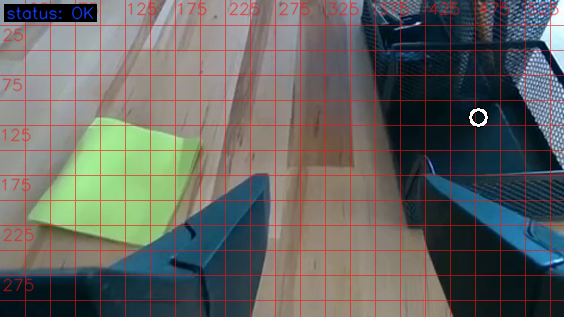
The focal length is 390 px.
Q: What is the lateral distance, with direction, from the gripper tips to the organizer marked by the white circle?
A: The horizontal offset in the image from the tool tip to the organizer marked by the white circle is 108 mm to the right.
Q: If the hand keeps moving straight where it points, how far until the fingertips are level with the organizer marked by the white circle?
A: Moving straight along its axis, the tool tip reaches the level of the organizer marked by the white circle after 165 mm.
